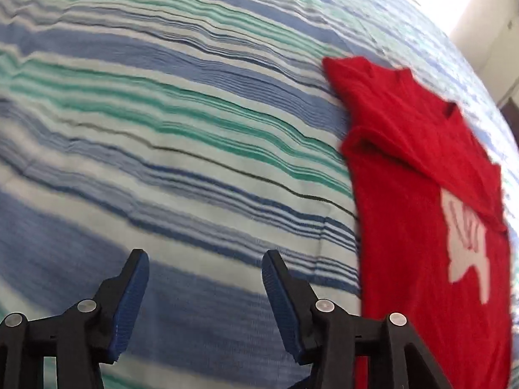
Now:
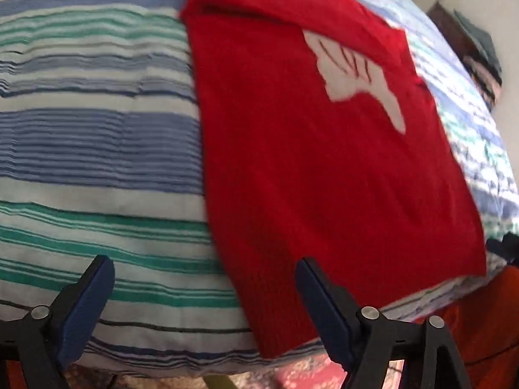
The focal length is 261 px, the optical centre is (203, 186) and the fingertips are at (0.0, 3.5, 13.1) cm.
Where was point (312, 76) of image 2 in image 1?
[443, 257]
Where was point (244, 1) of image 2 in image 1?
[400, 143]
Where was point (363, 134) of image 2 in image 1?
[462, 319]
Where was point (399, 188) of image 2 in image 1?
[469, 372]
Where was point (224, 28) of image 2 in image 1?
[387, 187]
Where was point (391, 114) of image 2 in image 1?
[482, 284]
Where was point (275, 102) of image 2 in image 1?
[417, 297]
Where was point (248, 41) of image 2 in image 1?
[404, 208]
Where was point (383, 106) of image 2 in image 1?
[480, 278]
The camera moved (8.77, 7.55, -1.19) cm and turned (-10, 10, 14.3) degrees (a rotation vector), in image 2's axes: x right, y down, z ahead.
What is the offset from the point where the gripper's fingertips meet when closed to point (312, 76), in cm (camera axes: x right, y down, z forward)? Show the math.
Same point in image 1: (443, 257)
Lens distortion: too large to triangulate
Depth by eye ≈ 19.2 cm
Right of the camera ≈ 9.2 cm
Down from the camera ≈ -9.2 cm
From the fingertips = (right, down, depth) - fingertips = (9.2, -9.2, 19.2) - (0.0, 3.5, 13.1) = (9.2, -12.7, 6.1) cm
Between the fingers? no
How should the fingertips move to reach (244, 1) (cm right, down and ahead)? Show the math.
Same point in image 1: (400, 143)
Lens distortion: too large to triangulate
Depth by eye ≈ 21.8 cm
Right of the camera ≈ 4.3 cm
Down from the camera ≈ -19.2 cm
From the fingertips = (right, down, depth) - fingertips = (4.3, -19.2, 21.8) - (0.0, 3.5, 13.1) = (4.3, -22.7, 8.7) cm
Between the fingers? no
